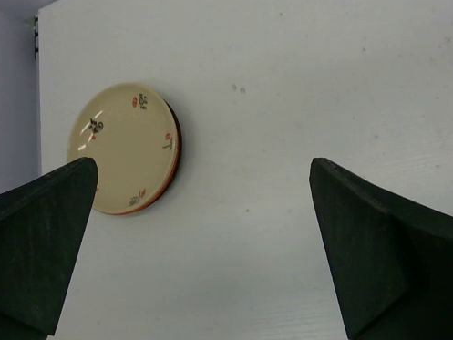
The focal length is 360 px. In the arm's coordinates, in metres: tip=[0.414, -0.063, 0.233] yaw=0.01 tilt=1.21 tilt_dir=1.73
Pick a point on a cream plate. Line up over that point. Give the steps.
Cream plate: at (124, 147)
Where the gripper would land: (298, 204)
Gap right in the picture ≈ -0.200 m
Gap up in the picture ≈ 0.073 m
Picture right, in the arm's axes = (cos(yaw), sin(yaw)) = (cos(0.01), sin(0.01)) = (1.000, 0.010)
Picture up, in the arm's axes = (-sin(yaw), cos(yaw)) = (-0.010, 1.000)
Move = gap right × picture right + gap up × picture up = -0.200 × (1.000, 0.010) + 0.073 × (-0.010, 1.000) = (-0.201, 0.071) m
Target = tip + move = (0.414, -0.063) + (-0.201, 0.071) = (0.213, 0.008) m
Distance to move = √((-0.201)² + 0.071²) = 0.213 m
Already lined up (within 0.02 m)? 0.213 ≥ 0.02, so no
